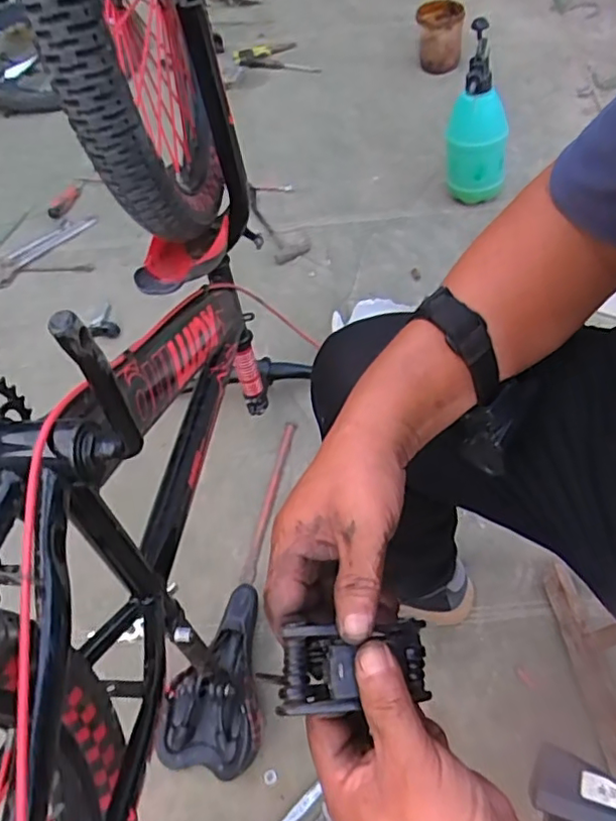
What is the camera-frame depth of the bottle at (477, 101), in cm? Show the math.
Edge pixels: (477, 17), (477, 205)
Actual size across the line of sight ≈ 36.5 cm
Size in the image = 205 − 17 = 188 px
Focal length ≈ 610 px
Distance from the camera = focal length × actual size ÷ size in the image = 610 × 36.5 ÷ 188 = 118.4 cm
